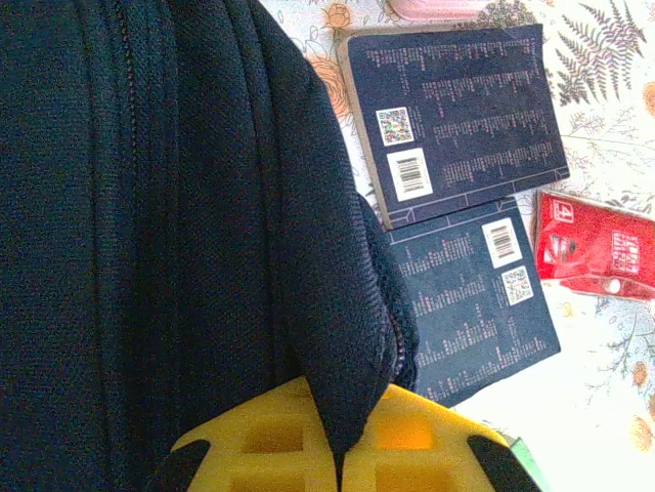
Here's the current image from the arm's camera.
Need depth of the surface at x=341, y=51 from the camera. Use centimeters.
27.0 cm
What's the camera's distance to the surface at x=354, y=86, in centimeters?
26.7 cm
Please tell me the depth of the surface at x=266, y=396 as seen from the camera. Use centimeters.
7.8 cm
